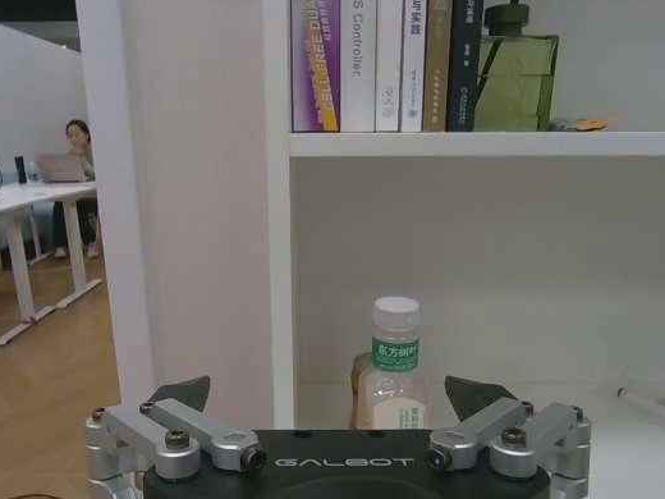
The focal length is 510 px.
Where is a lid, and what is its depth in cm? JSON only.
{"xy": [395, 314], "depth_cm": 42.6}
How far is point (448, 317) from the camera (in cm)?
69.5
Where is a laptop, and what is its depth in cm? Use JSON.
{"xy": [58, 168], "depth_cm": 385.5}
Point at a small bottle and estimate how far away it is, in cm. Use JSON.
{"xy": [393, 398], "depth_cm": 43.3}
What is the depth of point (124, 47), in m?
0.612
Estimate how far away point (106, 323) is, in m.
2.896
